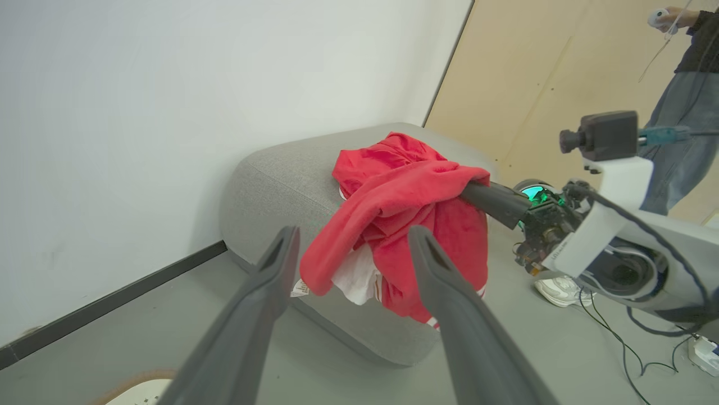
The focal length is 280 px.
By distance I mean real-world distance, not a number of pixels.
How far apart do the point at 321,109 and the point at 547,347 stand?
952mm

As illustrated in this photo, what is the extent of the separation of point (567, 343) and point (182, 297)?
1068 millimetres

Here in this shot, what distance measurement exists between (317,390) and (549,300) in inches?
34.24

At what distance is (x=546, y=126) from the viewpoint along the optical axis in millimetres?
1402

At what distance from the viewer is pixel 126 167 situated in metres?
0.432

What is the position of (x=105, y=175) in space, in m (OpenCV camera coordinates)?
(-0.388, -0.027, 0.411)

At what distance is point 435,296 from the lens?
7.9 cm

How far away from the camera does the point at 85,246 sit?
16.99 inches

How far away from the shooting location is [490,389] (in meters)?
0.055

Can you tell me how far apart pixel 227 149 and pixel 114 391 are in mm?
436

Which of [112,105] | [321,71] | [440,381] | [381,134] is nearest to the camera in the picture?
[112,105]

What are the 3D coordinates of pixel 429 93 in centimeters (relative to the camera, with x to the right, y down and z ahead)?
(39.3, -54.8, 149.6)

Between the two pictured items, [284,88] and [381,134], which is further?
[381,134]

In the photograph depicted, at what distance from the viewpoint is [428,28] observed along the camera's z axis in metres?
1.118

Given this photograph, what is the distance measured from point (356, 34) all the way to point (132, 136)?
1.999 feet

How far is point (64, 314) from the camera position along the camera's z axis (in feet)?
1.484

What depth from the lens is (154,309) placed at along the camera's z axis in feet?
1.801

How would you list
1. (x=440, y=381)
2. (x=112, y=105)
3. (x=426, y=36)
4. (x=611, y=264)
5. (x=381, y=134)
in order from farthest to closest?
(x=426, y=36) → (x=381, y=134) → (x=440, y=381) → (x=112, y=105) → (x=611, y=264)

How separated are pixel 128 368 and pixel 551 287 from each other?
1183 millimetres

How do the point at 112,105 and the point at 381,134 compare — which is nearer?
the point at 112,105

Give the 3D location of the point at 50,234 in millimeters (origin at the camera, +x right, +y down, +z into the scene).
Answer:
(-451, 60, 379)

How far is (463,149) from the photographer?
104.7 cm

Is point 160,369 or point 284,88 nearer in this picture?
point 160,369
